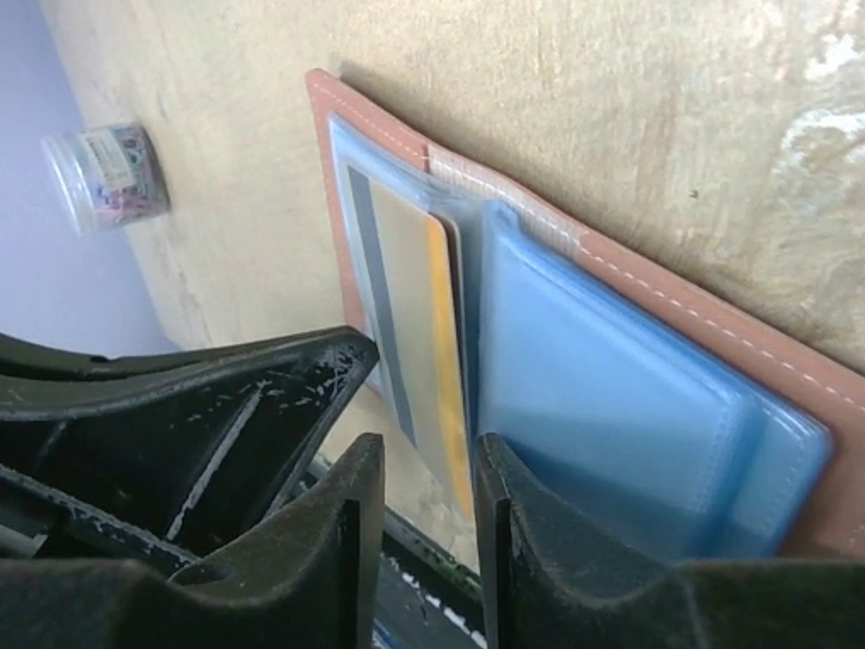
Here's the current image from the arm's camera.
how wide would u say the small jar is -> 5.5 cm
